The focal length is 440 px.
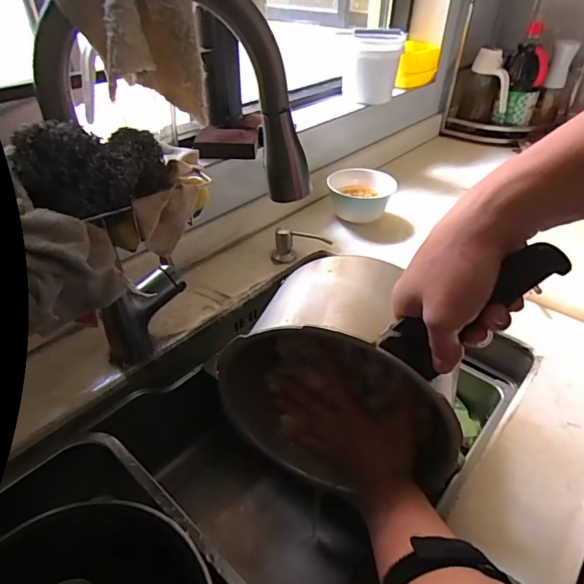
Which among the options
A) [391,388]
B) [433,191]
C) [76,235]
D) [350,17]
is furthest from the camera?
[350,17]

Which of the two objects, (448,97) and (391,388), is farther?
(448,97)

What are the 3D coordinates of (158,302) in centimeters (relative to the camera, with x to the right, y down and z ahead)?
(-16.4, 1.3, 53.4)

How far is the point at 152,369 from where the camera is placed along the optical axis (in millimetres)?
560

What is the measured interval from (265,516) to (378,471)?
25.6 centimetres

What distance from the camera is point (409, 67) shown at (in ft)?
3.335

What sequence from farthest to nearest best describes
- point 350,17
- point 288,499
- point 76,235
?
point 350,17 > point 288,499 > point 76,235

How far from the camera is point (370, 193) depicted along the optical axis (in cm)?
85.8

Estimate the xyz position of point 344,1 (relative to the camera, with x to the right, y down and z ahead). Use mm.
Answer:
(246, -1377, 2070)

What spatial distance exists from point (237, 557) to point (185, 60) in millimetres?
573

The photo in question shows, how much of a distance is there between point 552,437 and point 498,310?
10.17 inches

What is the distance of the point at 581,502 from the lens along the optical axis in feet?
1.364

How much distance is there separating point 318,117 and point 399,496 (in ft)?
2.568

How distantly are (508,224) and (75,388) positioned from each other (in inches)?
19.27

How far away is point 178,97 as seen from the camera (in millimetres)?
359

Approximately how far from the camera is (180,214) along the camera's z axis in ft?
1.168

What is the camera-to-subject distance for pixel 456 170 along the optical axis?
1.040m

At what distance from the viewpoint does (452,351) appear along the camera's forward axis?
317 mm

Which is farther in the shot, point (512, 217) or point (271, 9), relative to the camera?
point (271, 9)

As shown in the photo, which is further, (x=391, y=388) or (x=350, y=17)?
(x=350, y=17)

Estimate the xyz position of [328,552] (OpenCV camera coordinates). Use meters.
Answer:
(0.048, 0.338, 0.567)

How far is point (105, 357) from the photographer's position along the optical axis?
1.831 ft

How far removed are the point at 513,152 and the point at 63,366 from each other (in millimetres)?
1165
